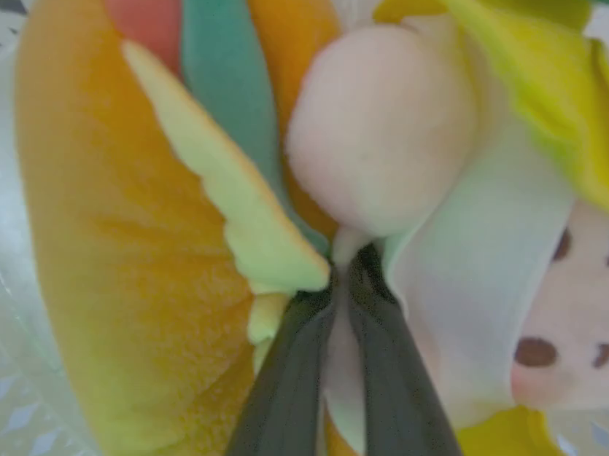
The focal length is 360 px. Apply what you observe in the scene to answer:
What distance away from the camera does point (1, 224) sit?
0.132 meters

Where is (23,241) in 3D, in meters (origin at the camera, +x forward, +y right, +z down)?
(0.136, -0.099, 0.005)

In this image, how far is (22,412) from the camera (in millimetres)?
131

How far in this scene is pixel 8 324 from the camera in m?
0.135

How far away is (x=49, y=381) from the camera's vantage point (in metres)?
0.140

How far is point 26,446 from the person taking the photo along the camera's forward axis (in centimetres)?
12.8

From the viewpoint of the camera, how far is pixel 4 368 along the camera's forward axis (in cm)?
13.1

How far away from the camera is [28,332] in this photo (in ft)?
0.455

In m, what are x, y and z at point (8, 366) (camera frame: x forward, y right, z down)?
(0.132, -0.102, 0.048)

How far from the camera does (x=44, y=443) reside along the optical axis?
13.3 centimetres

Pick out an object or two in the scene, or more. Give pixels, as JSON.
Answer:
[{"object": "plush laundry", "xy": [130, 248]}]
